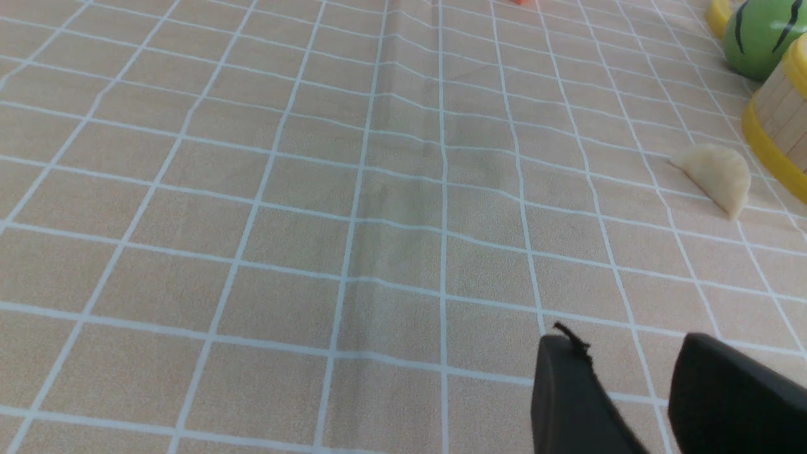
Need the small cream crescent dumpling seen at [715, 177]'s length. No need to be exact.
Best guess, 6 cm.

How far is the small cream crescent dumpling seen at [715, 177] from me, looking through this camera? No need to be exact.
Estimated at 39 cm.

